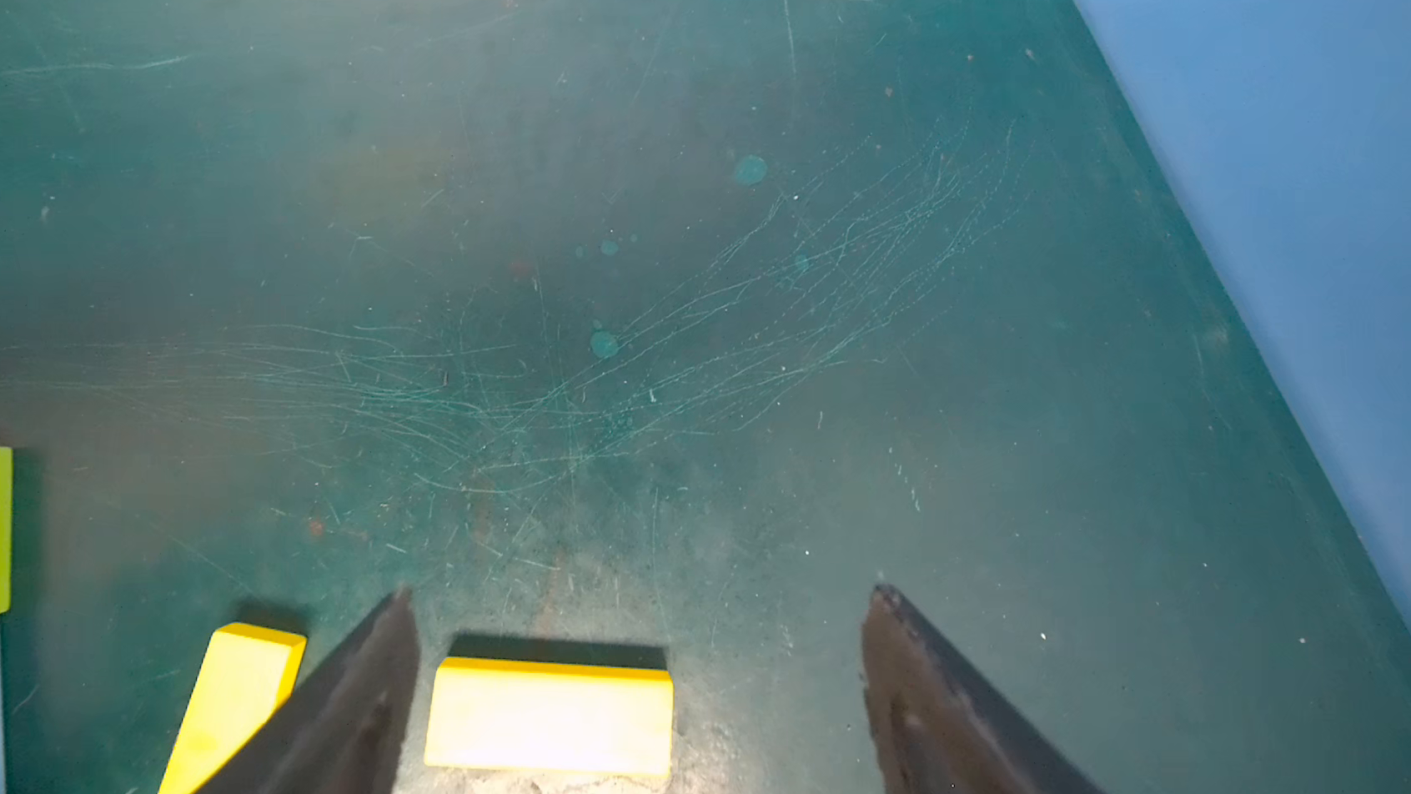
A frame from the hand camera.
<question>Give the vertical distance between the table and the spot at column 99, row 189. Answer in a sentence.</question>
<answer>It's 0 mm up.</answer>
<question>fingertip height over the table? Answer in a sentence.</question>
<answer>I'd estimate 159 mm.</answer>
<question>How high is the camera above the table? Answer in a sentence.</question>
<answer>It's 264 mm up.</answer>
